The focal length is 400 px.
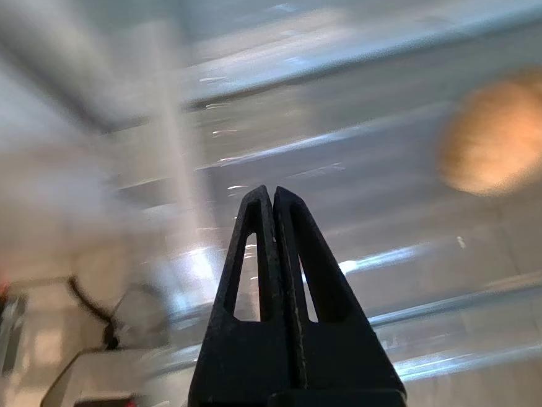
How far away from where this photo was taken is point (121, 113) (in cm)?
34.2

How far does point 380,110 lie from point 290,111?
79mm

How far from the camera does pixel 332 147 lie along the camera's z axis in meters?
0.363

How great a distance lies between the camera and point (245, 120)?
1.193 ft

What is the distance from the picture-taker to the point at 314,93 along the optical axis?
1.198ft

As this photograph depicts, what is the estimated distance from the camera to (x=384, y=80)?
364 mm

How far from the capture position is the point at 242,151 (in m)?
0.362

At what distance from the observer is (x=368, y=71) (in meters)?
0.363

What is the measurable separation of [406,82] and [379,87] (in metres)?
0.024

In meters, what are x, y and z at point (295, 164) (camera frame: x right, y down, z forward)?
(0.021, -0.035, 0.365)

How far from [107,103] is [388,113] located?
0.241 m

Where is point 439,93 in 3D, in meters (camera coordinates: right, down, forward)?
(0.146, -0.096, 0.361)

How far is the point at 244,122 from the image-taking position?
0.363 metres

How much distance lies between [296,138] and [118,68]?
0.160 meters

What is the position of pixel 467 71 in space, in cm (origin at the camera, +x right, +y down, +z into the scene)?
(17.0, -11.4, 36.2)

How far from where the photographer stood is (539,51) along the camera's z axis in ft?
1.190

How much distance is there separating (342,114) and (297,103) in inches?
1.64
